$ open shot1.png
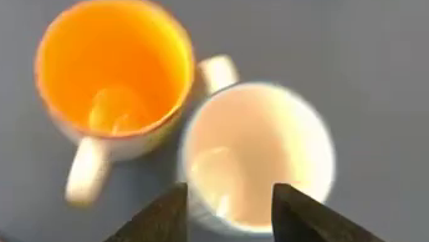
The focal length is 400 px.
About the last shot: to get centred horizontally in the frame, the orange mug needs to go right.
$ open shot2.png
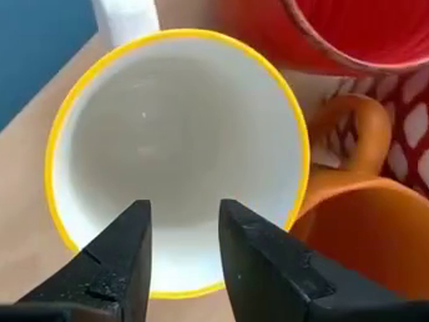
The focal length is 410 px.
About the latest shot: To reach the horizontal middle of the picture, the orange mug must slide left.
